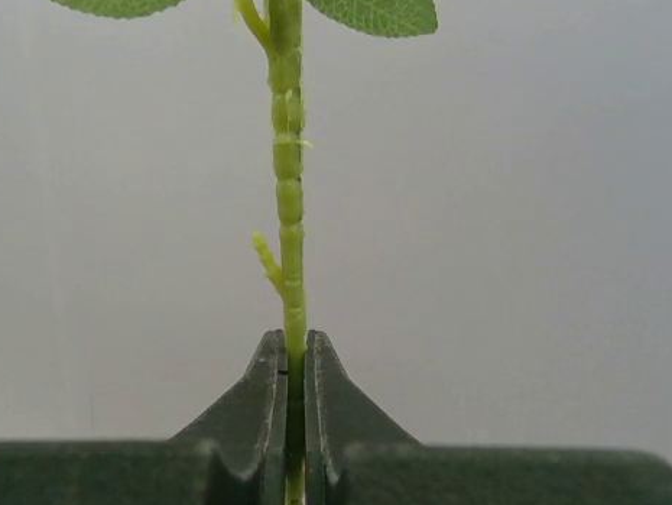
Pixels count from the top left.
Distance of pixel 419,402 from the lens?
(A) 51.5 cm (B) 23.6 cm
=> A
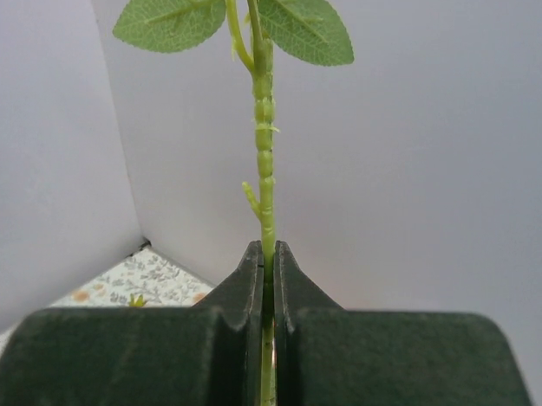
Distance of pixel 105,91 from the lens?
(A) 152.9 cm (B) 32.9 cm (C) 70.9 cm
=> C
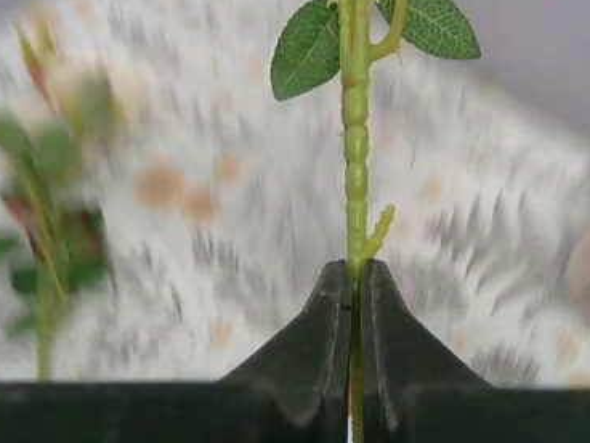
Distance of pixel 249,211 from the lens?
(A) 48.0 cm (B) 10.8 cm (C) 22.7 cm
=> A
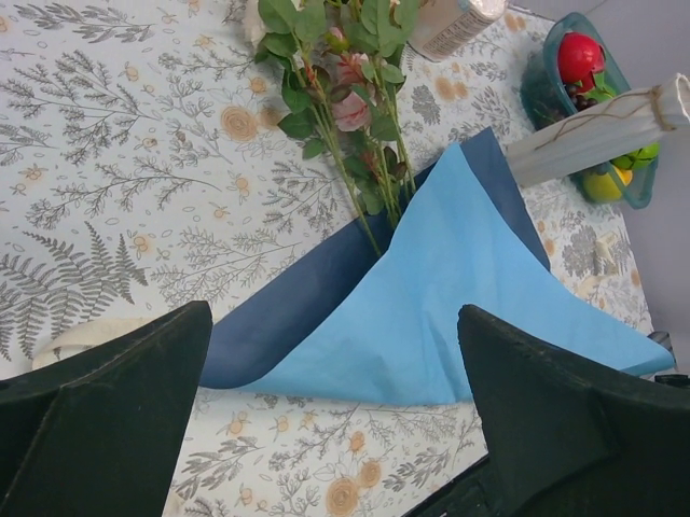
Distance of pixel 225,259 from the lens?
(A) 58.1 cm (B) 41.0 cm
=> B
